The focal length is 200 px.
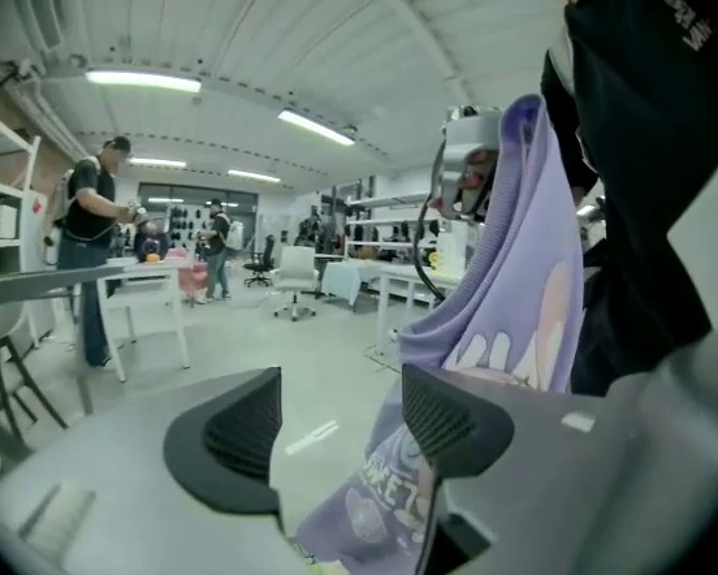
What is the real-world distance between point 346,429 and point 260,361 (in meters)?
0.884

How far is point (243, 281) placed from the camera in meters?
4.079

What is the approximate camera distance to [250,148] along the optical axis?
3.010 meters

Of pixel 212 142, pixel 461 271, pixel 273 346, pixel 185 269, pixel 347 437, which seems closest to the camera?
pixel 347 437

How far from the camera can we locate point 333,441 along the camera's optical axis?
0.826 metres

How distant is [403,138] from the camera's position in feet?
9.218

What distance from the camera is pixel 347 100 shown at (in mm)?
1901

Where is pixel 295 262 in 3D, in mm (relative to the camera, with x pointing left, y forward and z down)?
(852, 2539, -339)

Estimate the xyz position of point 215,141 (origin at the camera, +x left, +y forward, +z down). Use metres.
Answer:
(2.628, 2.486, -2.677)

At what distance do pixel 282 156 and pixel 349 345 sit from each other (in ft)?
13.329

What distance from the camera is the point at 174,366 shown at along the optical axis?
1.080m

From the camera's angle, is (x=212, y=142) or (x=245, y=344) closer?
(x=245, y=344)

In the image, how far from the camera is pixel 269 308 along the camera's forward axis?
8.504ft

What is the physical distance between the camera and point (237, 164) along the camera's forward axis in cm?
361.6

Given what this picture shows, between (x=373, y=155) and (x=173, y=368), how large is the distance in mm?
4334

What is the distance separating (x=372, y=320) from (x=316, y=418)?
5.233 ft

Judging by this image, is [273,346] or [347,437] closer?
[347,437]
